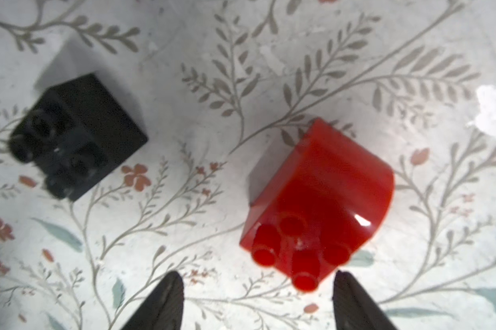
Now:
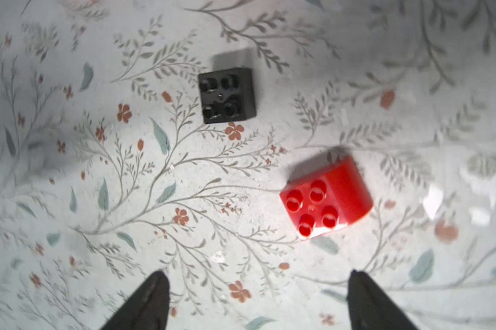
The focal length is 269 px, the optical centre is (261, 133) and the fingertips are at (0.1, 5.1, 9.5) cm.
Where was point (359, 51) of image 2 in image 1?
out of view
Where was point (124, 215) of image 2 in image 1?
out of view
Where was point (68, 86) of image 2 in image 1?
out of view
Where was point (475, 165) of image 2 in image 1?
out of view
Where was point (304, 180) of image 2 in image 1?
[268, 195]
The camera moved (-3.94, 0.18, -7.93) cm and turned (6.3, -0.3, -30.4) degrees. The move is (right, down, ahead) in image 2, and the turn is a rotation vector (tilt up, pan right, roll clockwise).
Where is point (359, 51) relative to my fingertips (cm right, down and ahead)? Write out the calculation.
In image 1: out of view, so can't triangulate
Depth ≈ 16.0 cm
Right of the camera ≈ 5.9 cm
Down from the camera ≈ -4.6 cm
From the fingertips = (right, down, depth) - fingertips = (5.9, -4.6, 16.0) - (0.1, 5.1, 9.5) = (5.8, -9.7, 6.5) cm
Between the fingers? no
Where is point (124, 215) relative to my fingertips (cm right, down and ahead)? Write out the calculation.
In image 1: out of view, so can't triangulate
Depth ≈ 25.1 cm
Right of the camera ≈ -12.8 cm
Down from the camera ≈ 7.1 cm
From the fingertips = (right, down, depth) - fingertips = (-12.8, 7.1, 25.1) - (0.1, 5.1, 9.5) = (-12.9, 2.0, 15.6) cm
Between the fingers? no
